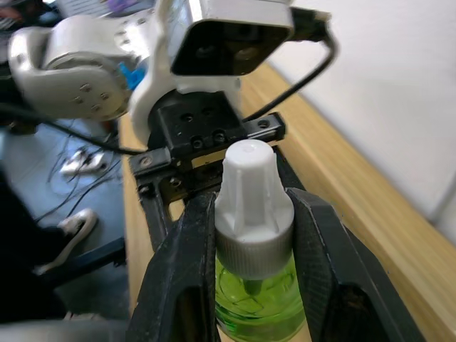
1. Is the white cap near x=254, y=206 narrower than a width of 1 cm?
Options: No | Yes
No
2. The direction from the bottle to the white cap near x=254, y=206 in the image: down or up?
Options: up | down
up
